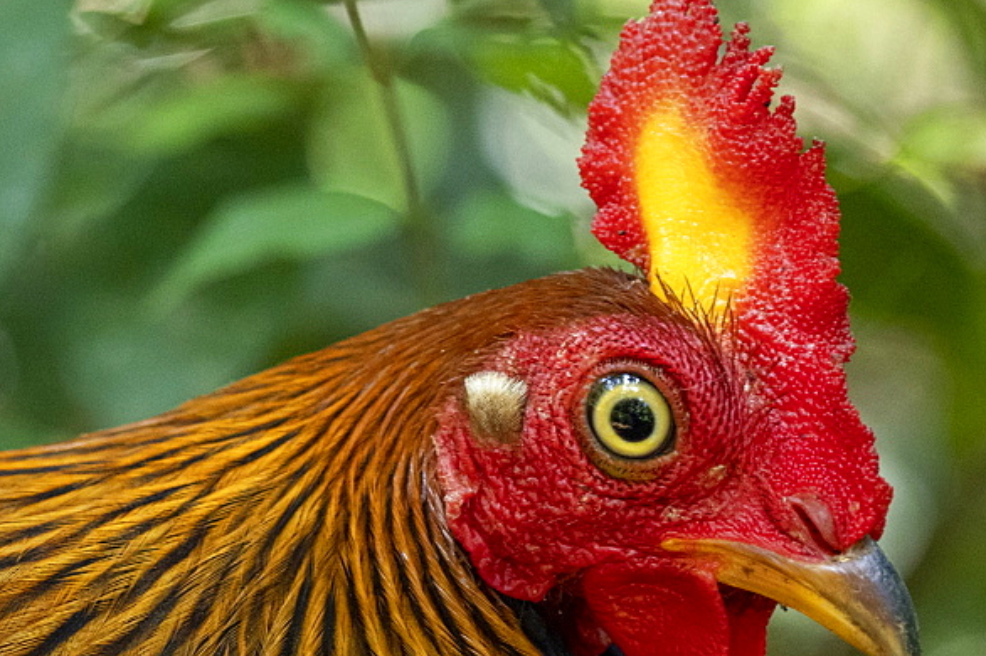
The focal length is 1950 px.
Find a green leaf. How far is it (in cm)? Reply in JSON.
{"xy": [275, 234], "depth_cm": 27.6}
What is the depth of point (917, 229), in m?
0.31
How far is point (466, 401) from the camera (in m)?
0.23
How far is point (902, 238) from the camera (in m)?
0.31
